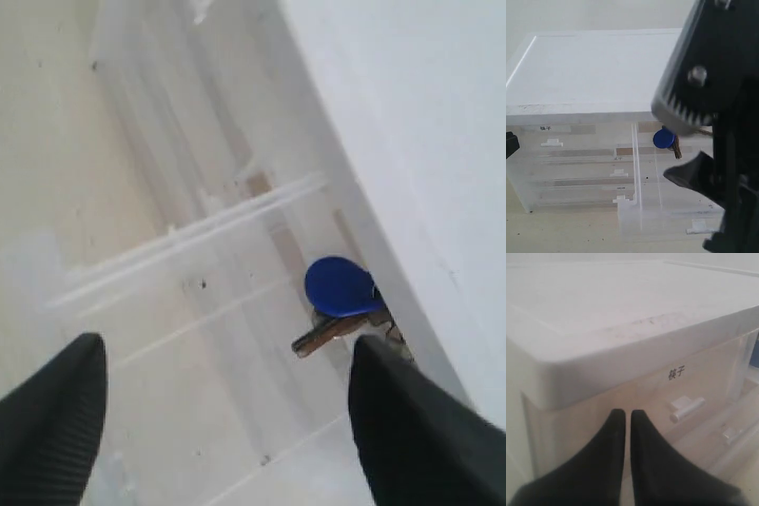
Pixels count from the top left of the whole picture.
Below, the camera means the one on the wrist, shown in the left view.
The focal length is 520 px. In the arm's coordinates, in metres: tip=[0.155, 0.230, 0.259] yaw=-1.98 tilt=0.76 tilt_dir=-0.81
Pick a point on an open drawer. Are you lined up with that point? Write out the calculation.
Open drawer: pixel (187, 237)
Going straight down, the gripper lands at: (93, 394)
Gap right in the image ≈ 0.060 m
Gap up in the image ≈ 0.120 m
Image right, in the arm's axes = (cos(yaw), sin(yaw)) = (cos(-1.98), sin(-1.98)) = (-0.398, -0.917)
Image up, in the arm's axes = (-sin(yaw), cos(yaw)) = (0.917, -0.398)
Move = gap right × image right + gap up × image up = 0.060 × (-0.398, -0.917) + 0.120 × (0.917, -0.398) = (0.086, -0.103) m
Target = tip + move = (0.155, 0.230) + (0.086, -0.103) = (0.241, 0.127) m
Distance to move = √(0.086² + (-0.103)²) = 0.134 m
Lined up (within 0.02 m)? 0.134 ≥ 0.02, so no
